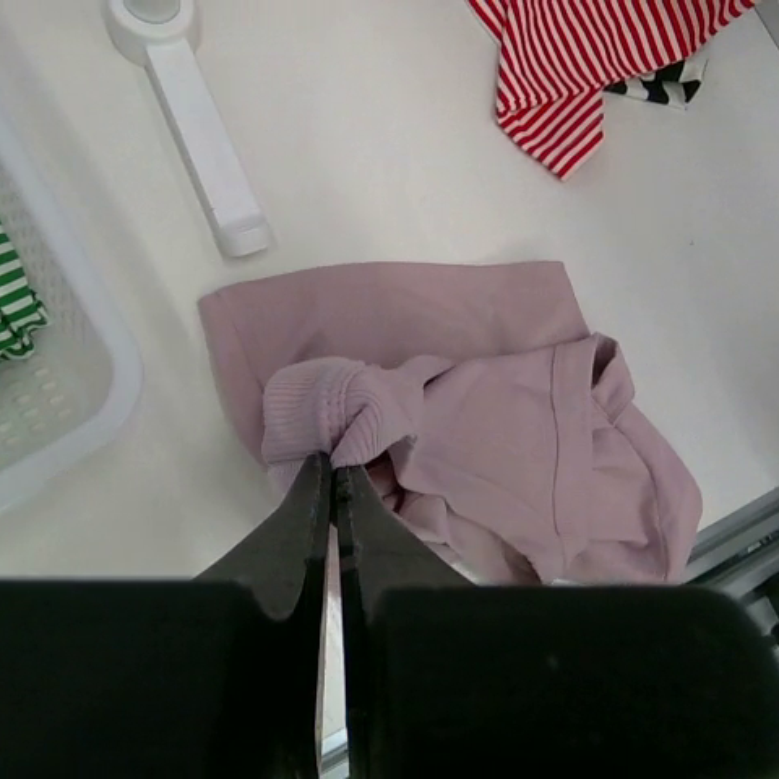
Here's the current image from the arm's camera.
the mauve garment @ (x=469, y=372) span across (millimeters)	258
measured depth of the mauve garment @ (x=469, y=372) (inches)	15.1
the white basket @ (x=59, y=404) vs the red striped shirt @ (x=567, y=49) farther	red striped shirt
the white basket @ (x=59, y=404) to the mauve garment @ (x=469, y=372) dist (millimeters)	244
